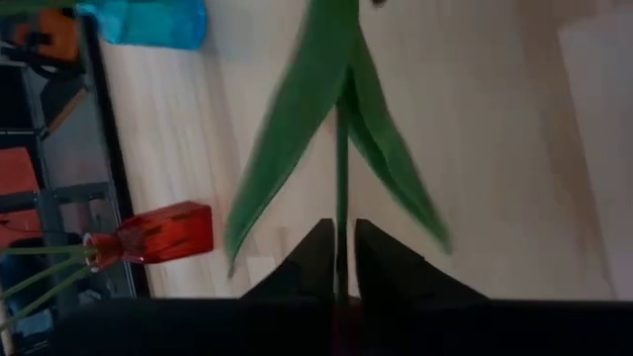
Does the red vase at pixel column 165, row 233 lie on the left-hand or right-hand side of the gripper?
left
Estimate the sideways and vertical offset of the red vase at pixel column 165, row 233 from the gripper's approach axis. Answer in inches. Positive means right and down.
[-6.4, 4.0]
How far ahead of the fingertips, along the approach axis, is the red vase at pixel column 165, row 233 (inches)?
7.2
